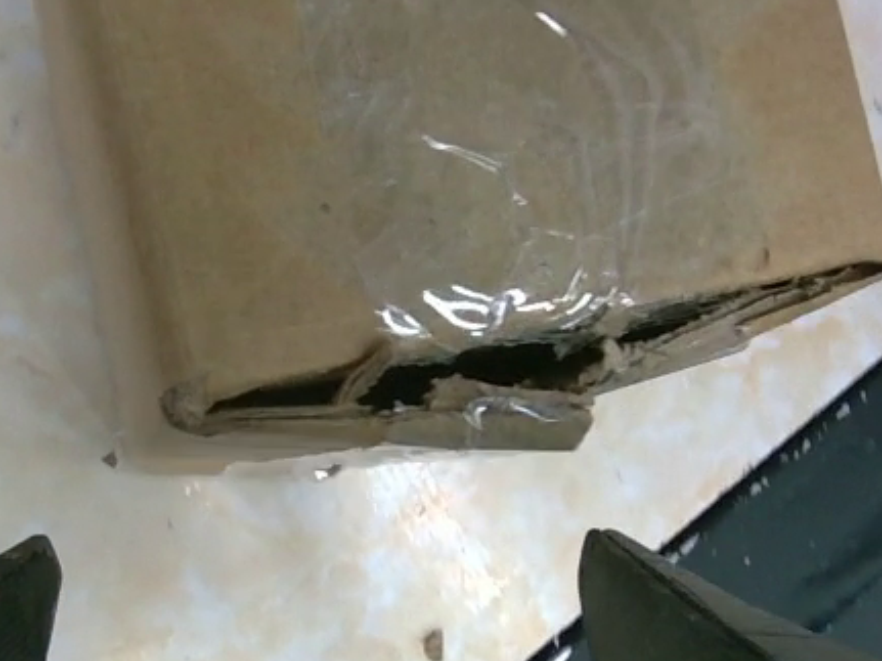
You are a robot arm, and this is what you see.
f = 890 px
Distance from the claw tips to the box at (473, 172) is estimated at 0.08 metres.
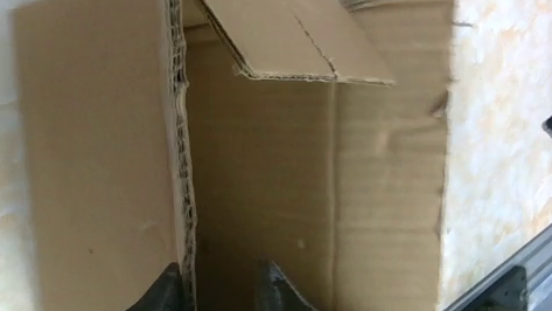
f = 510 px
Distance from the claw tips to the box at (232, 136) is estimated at 0.13 metres.
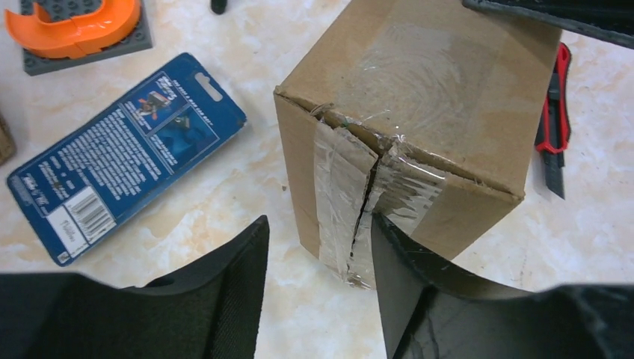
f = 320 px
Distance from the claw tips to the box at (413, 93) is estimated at 0.07 metres.
